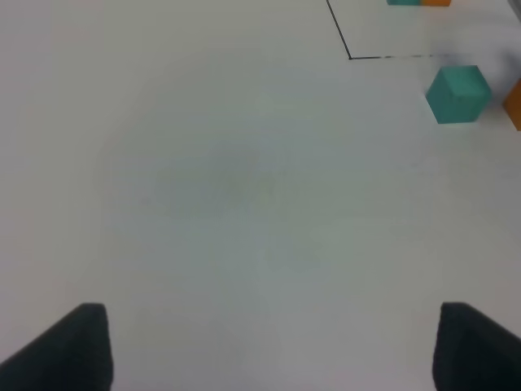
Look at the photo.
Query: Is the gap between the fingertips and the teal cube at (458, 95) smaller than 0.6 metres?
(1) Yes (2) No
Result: 1
